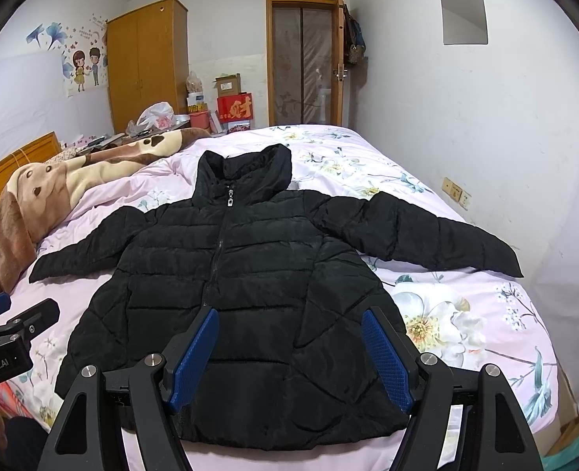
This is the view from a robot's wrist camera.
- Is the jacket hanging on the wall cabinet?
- No, it's on the bed.
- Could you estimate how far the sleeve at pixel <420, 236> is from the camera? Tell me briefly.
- Depth: 37.8 centimetres.
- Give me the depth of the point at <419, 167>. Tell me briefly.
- Estimated at 149.7 centimetres.
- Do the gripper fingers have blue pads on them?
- Yes, both do.
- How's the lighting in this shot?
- The room is brightly and fairly evenly lit.
